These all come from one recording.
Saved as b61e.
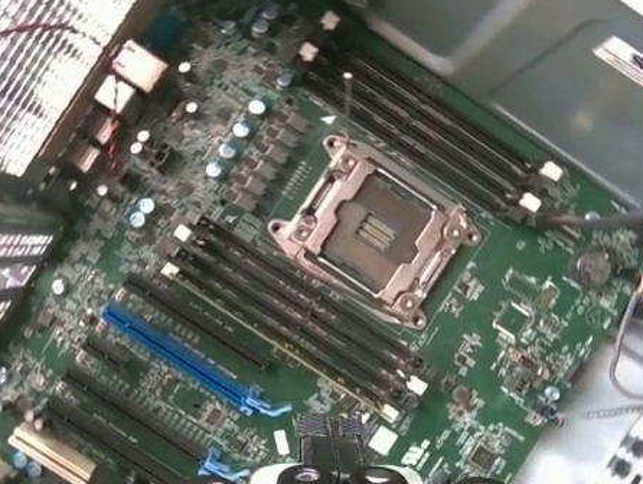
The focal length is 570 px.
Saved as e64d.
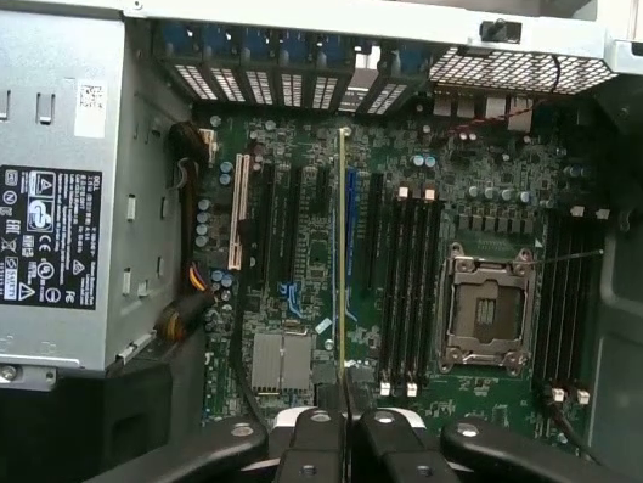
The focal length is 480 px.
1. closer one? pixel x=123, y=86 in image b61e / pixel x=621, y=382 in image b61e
pixel x=123, y=86 in image b61e
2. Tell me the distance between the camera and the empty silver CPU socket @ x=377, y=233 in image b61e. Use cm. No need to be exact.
The depth is 32 cm.
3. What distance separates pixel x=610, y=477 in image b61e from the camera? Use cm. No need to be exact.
Roughly 35 cm.
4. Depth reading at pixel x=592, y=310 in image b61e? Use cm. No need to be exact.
Around 33 cm.
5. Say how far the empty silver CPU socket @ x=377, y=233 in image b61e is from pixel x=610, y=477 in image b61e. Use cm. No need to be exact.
Roughly 21 cm.
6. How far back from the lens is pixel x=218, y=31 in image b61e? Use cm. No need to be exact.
Its depth is about 32 cm.
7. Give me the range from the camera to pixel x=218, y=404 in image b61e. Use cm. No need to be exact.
I'd say 32 cm.
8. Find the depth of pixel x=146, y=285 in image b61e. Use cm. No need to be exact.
30 cm or so.
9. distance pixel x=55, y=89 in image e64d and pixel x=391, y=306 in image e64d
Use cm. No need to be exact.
27 cm
